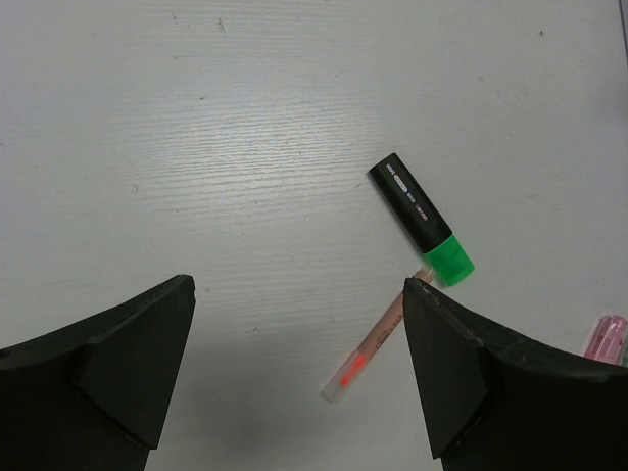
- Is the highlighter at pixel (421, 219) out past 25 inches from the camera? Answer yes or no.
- No
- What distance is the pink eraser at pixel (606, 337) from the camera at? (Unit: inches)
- 12.8 inches
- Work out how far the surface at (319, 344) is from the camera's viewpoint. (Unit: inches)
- 11.2 inches
